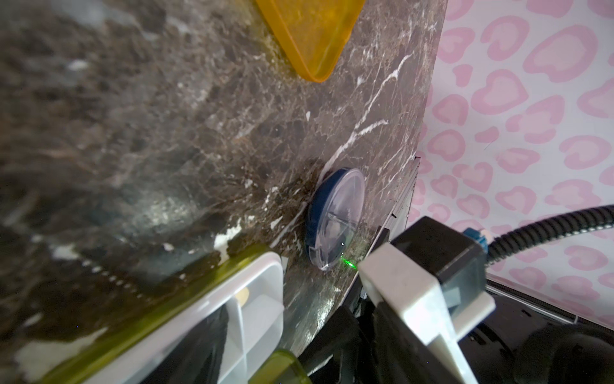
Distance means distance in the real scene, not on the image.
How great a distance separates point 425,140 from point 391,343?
1.739ft

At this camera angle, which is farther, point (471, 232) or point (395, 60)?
point (395, 60)

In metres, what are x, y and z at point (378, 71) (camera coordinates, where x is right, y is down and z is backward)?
(0.068, -0.097, -0.184)

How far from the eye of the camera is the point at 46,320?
0.06m

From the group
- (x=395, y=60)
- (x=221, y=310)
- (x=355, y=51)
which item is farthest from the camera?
(x=395, y=60)

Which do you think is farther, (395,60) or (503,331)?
(395,60)

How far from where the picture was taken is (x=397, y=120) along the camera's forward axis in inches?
10.86

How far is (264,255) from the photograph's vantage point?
0.11m

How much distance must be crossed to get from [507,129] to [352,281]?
0.41m

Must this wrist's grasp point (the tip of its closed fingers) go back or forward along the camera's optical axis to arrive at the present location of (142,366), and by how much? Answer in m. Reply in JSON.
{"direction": "back", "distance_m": 0.034}

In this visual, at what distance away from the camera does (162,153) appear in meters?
0.07

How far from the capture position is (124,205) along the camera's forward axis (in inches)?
2.51

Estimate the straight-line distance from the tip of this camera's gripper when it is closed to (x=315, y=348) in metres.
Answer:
0.07

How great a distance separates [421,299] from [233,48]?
0.365 feet

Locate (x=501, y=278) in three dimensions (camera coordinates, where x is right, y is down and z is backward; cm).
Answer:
(53.8, 21.7, -57.0)

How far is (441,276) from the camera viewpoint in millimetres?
84

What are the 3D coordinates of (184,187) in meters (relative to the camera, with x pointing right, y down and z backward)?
(-0.041, -0.001, -0.076)

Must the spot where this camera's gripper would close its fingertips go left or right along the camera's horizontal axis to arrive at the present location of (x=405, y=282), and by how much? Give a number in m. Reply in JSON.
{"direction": "right", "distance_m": 0.044}

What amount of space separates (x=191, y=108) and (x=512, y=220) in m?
0.67

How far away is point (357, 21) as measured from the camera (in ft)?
0.45

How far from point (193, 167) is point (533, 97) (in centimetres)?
55.0

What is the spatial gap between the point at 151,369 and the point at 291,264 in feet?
0.33

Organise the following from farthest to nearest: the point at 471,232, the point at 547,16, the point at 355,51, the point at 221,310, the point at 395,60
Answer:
the point at 547,16, the point at 395,60, the point at 355,51, the point at 471,232, the point at 221,310

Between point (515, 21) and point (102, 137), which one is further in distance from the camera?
point (515, 21)

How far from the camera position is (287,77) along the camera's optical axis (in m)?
0.10

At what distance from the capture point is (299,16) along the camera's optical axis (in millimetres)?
95

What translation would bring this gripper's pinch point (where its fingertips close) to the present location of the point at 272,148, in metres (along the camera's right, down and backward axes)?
(-0.014, -0.071, -0.012)
